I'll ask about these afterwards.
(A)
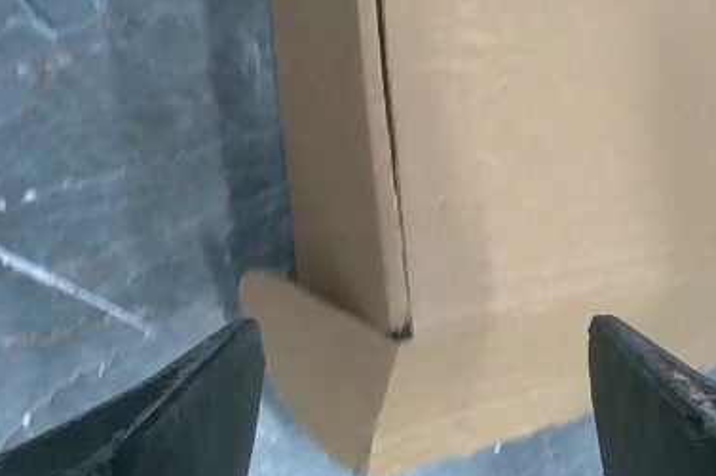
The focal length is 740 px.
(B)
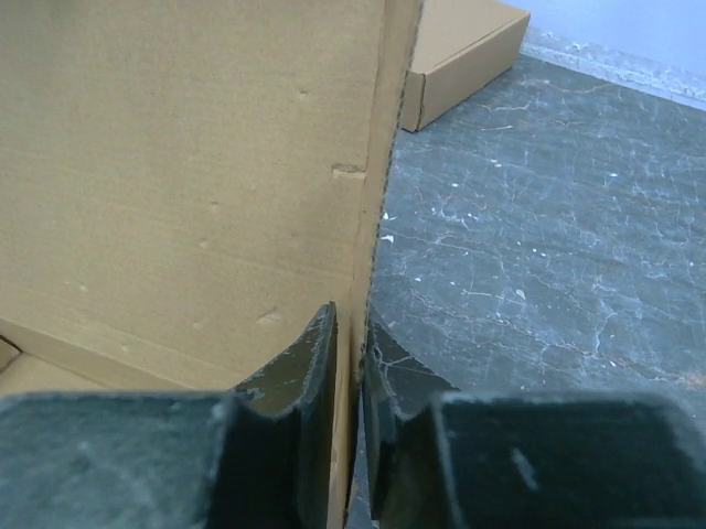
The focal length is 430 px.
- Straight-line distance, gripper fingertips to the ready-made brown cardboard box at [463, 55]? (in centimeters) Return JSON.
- {"estimate_cm": 36.2}
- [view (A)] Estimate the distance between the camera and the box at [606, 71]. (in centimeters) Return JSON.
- {"estimate_cm": 22.4}
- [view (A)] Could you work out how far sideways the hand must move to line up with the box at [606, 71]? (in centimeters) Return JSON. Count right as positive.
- {"right_cm": 5.7}
